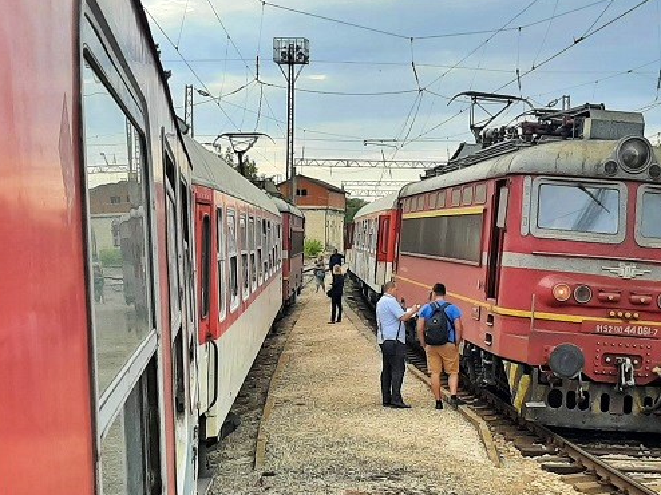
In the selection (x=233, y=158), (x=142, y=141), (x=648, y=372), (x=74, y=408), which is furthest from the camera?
(x=233, y=158)

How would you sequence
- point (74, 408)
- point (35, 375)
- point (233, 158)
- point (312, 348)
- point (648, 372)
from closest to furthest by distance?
point (35, 375), point (74, 408), point (648, 372), point (312, 348), point (233, 158)

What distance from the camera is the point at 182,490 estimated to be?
393cm

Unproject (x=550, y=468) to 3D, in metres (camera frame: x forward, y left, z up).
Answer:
(8.83, -2.08, -2.10)

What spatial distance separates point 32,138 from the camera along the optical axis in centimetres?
113

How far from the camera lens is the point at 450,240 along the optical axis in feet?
41.8

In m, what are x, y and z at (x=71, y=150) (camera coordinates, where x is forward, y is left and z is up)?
(1.39, 0.37, 0.14)

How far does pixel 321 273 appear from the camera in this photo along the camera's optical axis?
3828 centimetres

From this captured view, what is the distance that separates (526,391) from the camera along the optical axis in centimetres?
993

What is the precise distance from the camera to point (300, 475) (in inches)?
328

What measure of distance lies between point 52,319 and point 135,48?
1.39 metres

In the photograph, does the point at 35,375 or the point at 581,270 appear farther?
the point at 581,270

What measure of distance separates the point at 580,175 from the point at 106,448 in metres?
8.67

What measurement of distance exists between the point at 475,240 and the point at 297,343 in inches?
339

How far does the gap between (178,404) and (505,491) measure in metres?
4.38

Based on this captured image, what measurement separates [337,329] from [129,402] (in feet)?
63.5

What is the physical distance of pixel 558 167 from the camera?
32.1ft

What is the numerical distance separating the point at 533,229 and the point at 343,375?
5.36m

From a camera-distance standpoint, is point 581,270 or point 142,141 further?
point 581,270

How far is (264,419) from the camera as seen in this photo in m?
10.6

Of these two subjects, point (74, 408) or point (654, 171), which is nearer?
point (74, 408)

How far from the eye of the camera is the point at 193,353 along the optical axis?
5.91 meters

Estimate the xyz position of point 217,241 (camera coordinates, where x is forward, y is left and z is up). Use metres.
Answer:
(8.67, 1.01, 0.05)
